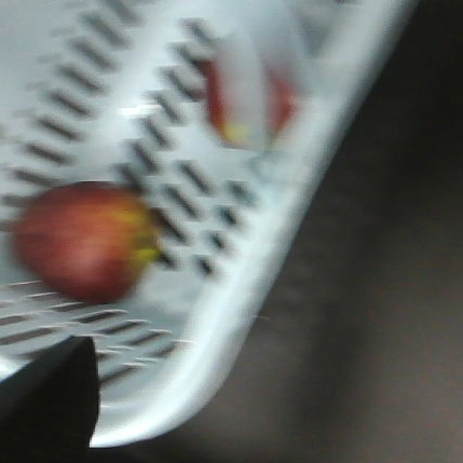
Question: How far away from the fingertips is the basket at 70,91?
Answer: 245 mm

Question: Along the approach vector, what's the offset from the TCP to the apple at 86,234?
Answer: 180 mm

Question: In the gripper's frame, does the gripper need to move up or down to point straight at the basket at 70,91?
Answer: up

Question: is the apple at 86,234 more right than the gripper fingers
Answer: no

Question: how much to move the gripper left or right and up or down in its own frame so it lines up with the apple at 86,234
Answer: 113 mm to the left; 32 mm down

